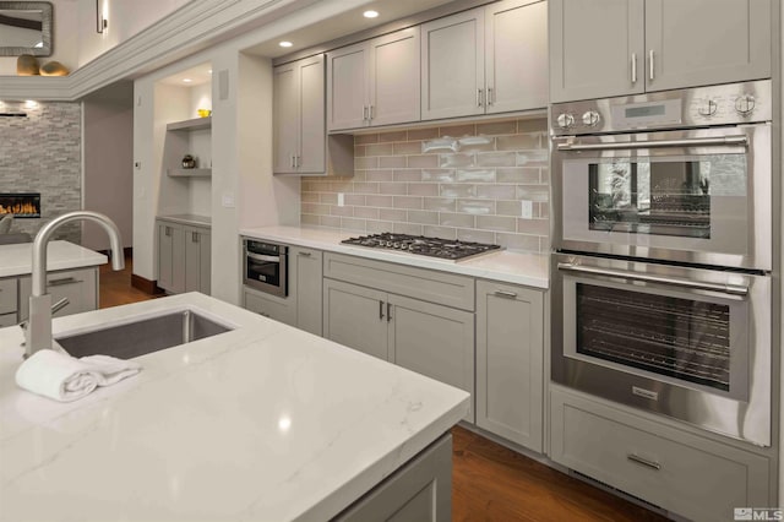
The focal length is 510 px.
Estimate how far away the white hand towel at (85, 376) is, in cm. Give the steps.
Edge pixels: (24, 360), (138, 372)
Physical span ≈ 23.7 cm
Span in the image = sqrt((138 - 24)^2 + (372 - 360)^2) = 115 px
Depth = focal length * physical span / span in the image = 510 * 23.7 / 115 = 105.1 cm
